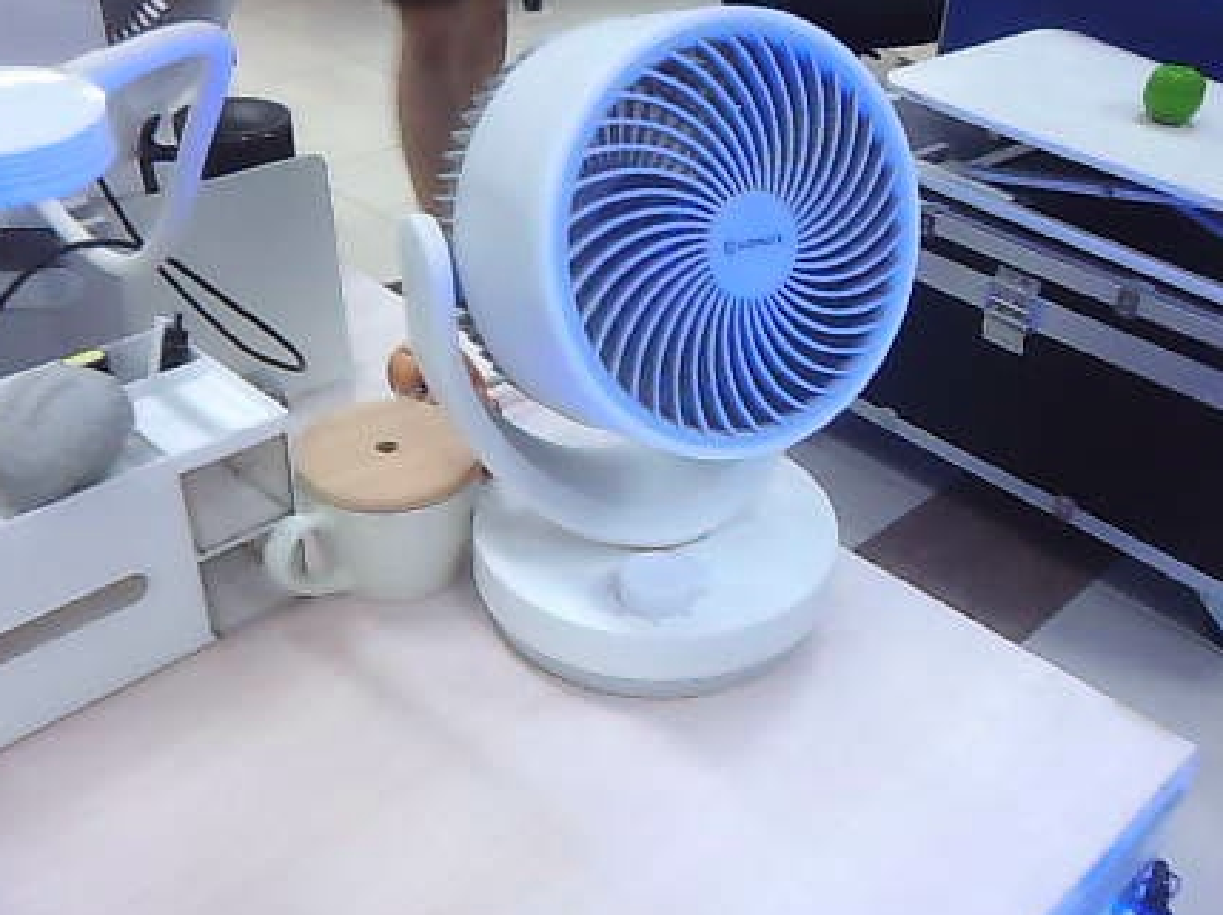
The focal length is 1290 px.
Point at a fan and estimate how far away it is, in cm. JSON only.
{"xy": [682, 198], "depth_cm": 54.9}
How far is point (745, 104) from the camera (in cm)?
54.9
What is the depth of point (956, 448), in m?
2.04
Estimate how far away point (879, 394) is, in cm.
213.2
